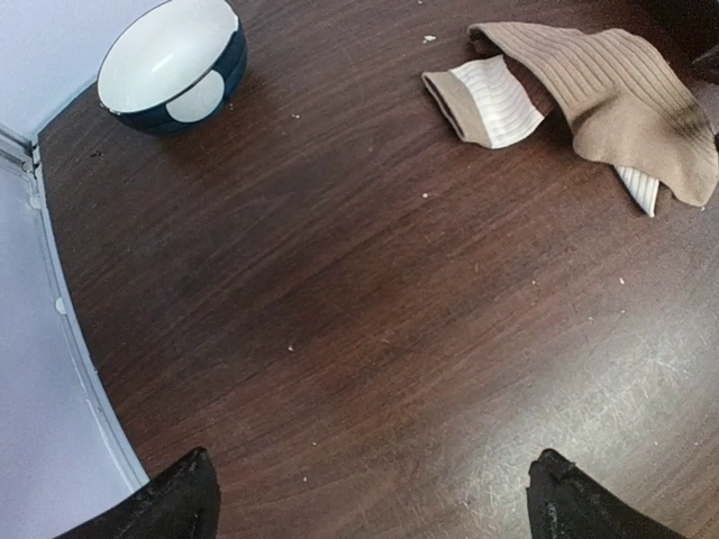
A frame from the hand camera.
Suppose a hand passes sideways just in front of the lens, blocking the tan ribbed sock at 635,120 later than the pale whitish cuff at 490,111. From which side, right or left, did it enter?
left

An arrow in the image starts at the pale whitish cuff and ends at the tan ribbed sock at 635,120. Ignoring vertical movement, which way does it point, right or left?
right

